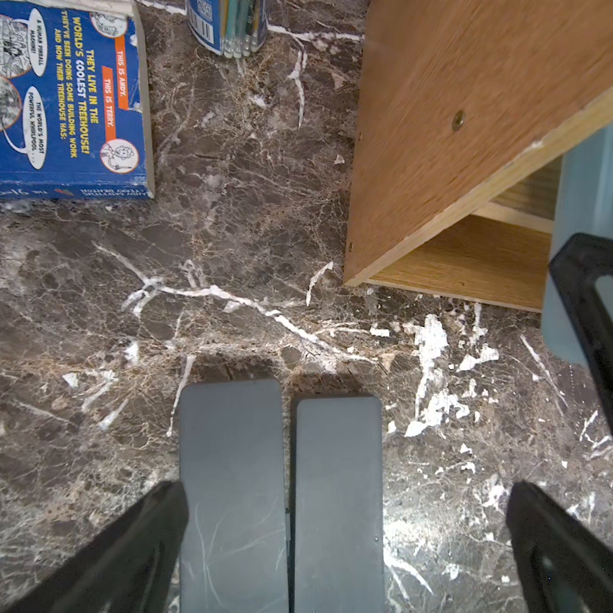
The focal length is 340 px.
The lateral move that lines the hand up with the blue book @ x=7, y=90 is 21.8 centimeters to the left.
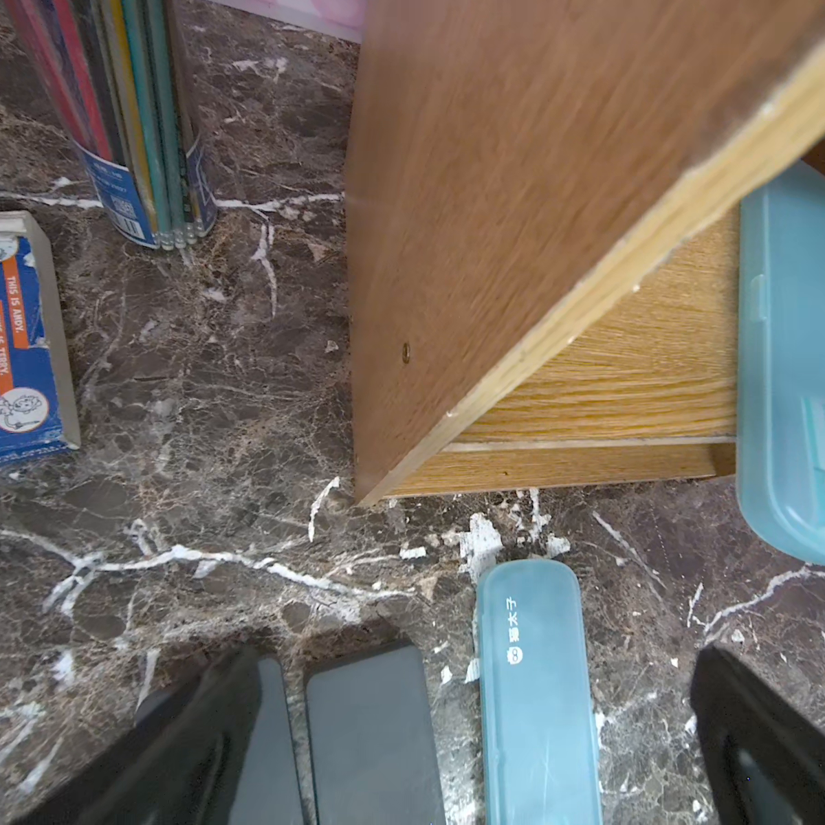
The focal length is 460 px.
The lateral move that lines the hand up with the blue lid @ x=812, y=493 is 14.4 centimeters to the right.
